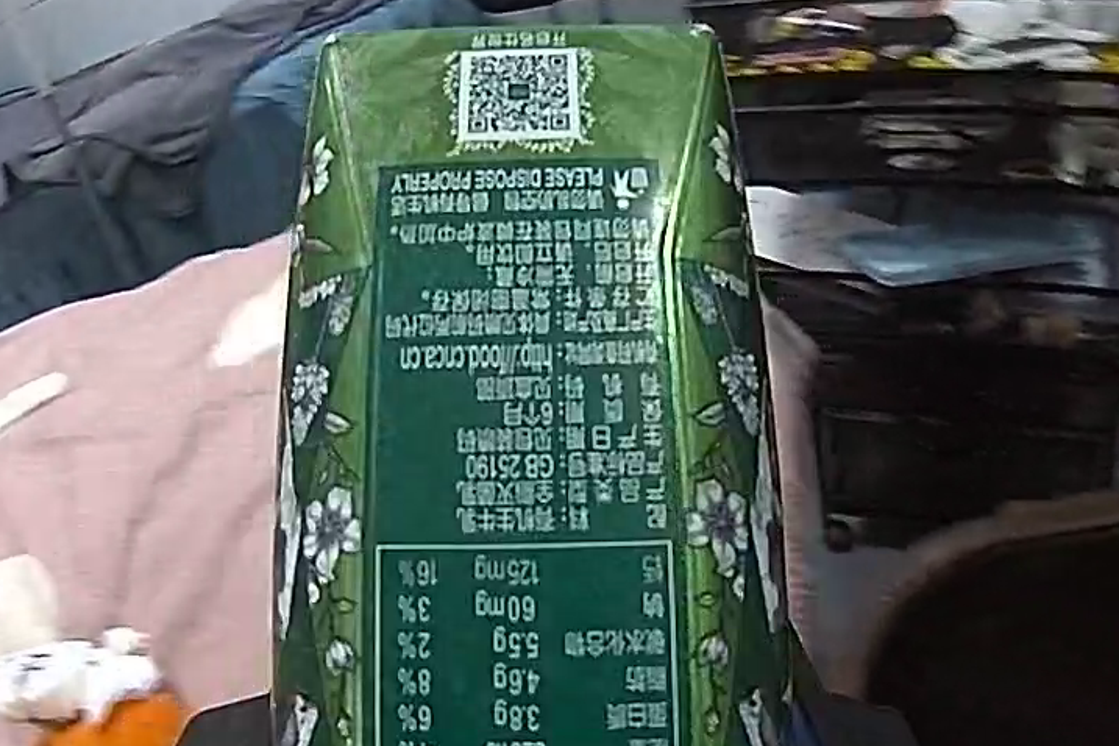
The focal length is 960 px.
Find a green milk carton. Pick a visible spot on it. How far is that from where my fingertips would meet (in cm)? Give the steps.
Where the fingertips would meet: pixel (553, 654), depth ≈ 12.9 cm
Green milk carton: pixel (531, 631), depth ≈ 7.9 cm
Ahead = object depth − fingertip depth = 7.9 − 12.9 = -5.0 cm
Right of the fingertips ≈ -0.2 cm
Down from the fingertips ≈ -1.6 cm
Distance = √(ahead² + right² + down²) = √((-5.0)² + (-0.2)² + (-1.6)²) = 5.3 cm
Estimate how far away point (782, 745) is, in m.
0.08
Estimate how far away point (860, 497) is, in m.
1.06
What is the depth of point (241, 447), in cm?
36.3
